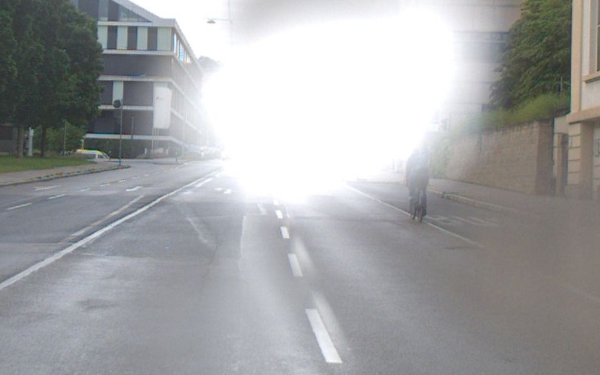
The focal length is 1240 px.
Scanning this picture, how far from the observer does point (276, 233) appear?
2165cm

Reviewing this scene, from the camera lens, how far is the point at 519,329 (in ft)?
36.8

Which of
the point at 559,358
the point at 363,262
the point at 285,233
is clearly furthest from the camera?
the point at 285,233

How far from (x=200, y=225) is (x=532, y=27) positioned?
33.5 m

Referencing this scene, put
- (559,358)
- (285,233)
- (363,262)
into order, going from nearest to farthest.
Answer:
(559,358) < (363,262) < (285,233)

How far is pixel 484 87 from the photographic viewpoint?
76.0 metres

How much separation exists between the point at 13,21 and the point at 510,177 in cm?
3747

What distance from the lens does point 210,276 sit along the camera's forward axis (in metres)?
14.7

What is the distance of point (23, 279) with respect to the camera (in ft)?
45.8

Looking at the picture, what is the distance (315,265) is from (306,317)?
490 cm

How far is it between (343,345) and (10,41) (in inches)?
2342

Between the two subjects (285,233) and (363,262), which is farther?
(285,233)

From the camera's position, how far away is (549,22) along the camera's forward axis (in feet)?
173

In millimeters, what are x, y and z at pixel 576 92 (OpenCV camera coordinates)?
(9136, -3025, 41867)

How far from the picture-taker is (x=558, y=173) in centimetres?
4483

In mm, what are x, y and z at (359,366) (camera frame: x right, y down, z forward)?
(418, 1211, 8934)

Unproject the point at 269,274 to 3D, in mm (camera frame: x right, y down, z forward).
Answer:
(-372, 992, 14932)

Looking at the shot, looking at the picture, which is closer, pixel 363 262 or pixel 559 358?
pixel 559 358

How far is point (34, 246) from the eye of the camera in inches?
716

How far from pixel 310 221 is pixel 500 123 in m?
30.4

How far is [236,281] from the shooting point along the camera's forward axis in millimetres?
13957

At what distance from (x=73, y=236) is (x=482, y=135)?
38281 mm
